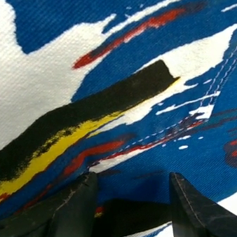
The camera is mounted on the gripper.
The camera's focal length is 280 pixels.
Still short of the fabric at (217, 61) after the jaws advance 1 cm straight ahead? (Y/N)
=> Y.
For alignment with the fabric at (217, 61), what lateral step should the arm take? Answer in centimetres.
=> 3.9 cm to the right, approximately.
